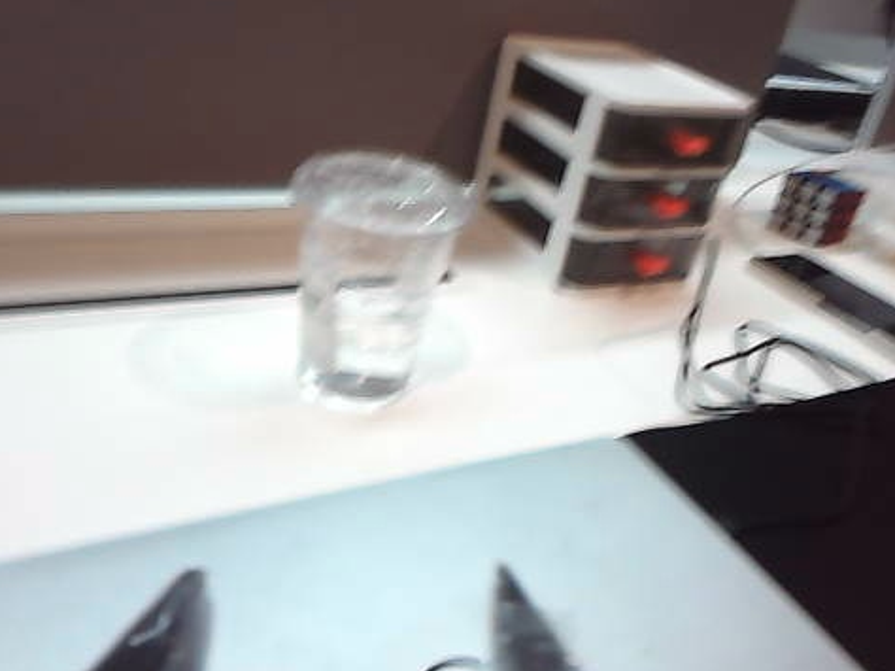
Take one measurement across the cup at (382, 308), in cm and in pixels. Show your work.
Actual size ≈ 13.7 cm
Opposite edges: (382, 154), (382, 403)
Size in pixels = 403 - 154 = 249 px
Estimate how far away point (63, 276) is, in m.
0.536
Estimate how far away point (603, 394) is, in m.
0.532
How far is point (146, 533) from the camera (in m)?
0.335
